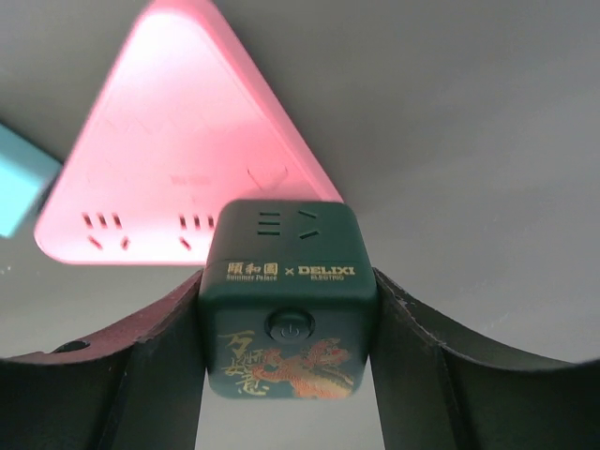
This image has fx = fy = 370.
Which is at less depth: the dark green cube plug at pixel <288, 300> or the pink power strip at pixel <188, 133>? The dark green cube plug.
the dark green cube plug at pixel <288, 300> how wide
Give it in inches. 2.1 in.
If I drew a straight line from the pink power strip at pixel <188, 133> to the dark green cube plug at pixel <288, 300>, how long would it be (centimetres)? 7.4 cm.
